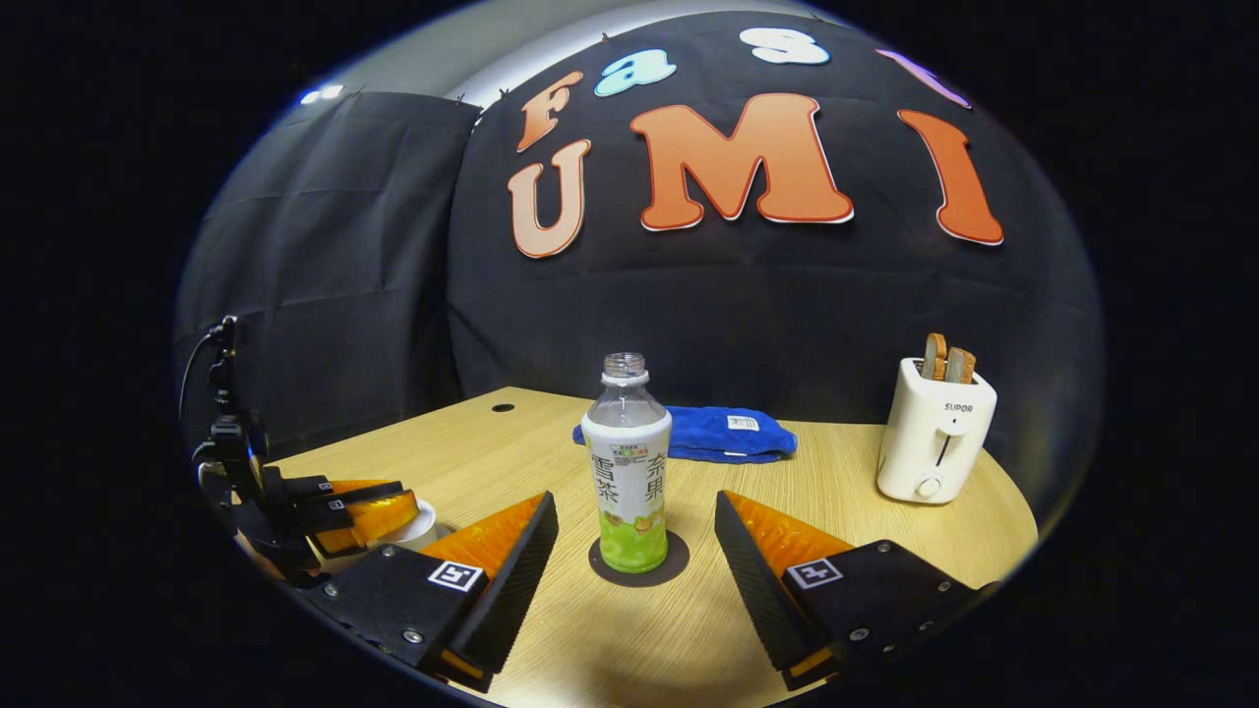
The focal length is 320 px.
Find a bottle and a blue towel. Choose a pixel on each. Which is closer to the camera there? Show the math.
Bottle: pixel (627, 421), depth ≈ 17.1 cm
Blue towel: pixel (732, 436), depth ≈ 41.0 cm
Comparison: 17.1 < 41.0
Closer: bottle
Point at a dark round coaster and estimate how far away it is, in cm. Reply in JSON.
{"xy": [657, 576], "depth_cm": 20.1}
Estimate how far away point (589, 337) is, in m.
0.614
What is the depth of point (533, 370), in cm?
72.9
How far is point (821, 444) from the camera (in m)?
0.395
